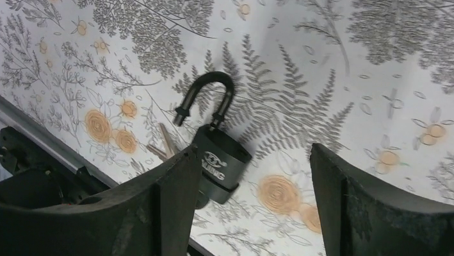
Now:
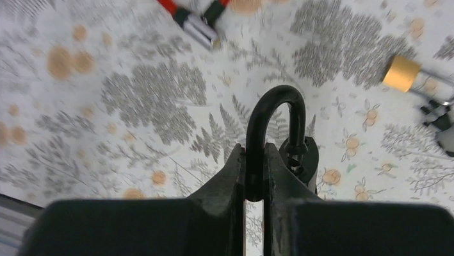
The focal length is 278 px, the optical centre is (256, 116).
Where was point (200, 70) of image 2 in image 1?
out of view
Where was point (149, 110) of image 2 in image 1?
[131, 18]
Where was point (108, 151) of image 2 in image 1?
[74, 55]
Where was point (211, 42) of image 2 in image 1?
out of view
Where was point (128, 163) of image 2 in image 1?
[96, 79]
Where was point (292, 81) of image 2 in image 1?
[338, 42]
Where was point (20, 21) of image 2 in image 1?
out of view
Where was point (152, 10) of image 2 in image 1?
out of view
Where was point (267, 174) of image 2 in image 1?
on the gripper
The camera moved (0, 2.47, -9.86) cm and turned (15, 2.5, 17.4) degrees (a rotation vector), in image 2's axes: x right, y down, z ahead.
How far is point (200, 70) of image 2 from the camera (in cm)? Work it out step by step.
Same point in image 1: out of view, so can't triangulate
Estimated depth ≈ 33.2 cm
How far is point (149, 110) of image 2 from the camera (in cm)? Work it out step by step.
Same point in image 1: (131, 18)
Lens distortion: small
With the camera's turn undone = (131, 18) rotated by (-15, -2.5, -17.4) degrees = (109, 134)
Shift in x = 109 − 149 = -40 px
Pixels from centre = 109 − 256 = -147 px
Depth = (focal length × move right − pixels from centre × move ahead) / shift = (278 × 0 − (-147) × (-9.86)) / (-40) = (0 − 1449.42) / (-40) = -1449.42 / (-40) = 36.2 cm
